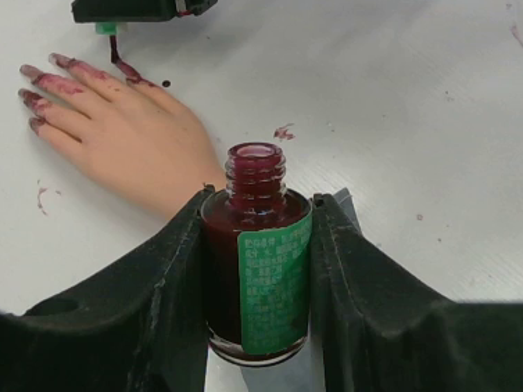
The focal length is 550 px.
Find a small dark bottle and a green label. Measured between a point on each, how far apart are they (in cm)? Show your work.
Small dark bottle: pixel (257, 220), depth ≈ 11.2 cm
Green label: pixel (273, 256), depth ≈ 11.1 cm
Offset across the image ≈ 0.8 cm
Depth offset = 11.2 − 11.1 = 0.1 cm
Distance = √(offset across the image² + depth offset²) = √(0.8² + 0.1²) = 0.8 cm
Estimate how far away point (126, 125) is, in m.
0.36
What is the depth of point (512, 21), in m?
0.48
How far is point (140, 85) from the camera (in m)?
0.40
